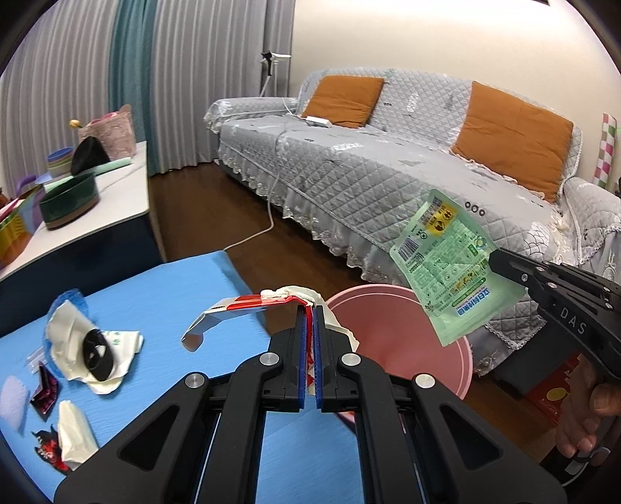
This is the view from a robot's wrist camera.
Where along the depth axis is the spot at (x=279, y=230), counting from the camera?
approximately 1072 millimetres
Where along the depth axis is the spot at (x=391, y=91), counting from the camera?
approximately 1085 millimetres
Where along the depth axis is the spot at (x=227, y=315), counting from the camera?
approximately 115 millimetres
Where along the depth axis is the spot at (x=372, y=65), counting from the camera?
approximately 1188 millimetres
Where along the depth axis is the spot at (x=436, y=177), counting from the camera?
approximately 490 millimetres
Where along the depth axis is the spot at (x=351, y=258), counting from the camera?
approximately 765 millimetres
